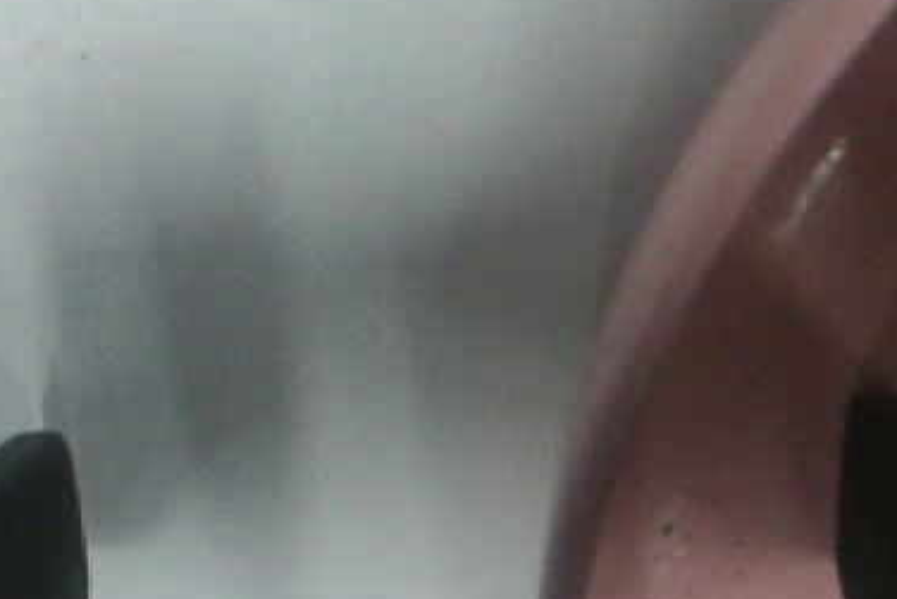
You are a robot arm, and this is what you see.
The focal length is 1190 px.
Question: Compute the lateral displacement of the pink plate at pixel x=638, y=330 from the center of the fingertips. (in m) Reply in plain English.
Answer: Taken left-right from the claw, the pink plate at pixel x=638, y=330 is located 0.018 m to the right.

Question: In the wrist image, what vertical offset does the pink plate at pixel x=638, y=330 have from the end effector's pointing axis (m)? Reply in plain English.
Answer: Aligning the fingers with the pink plate at pixel x=638, y=330, as seen in the wrist camera, takes a vertical move of 0.019 m up.

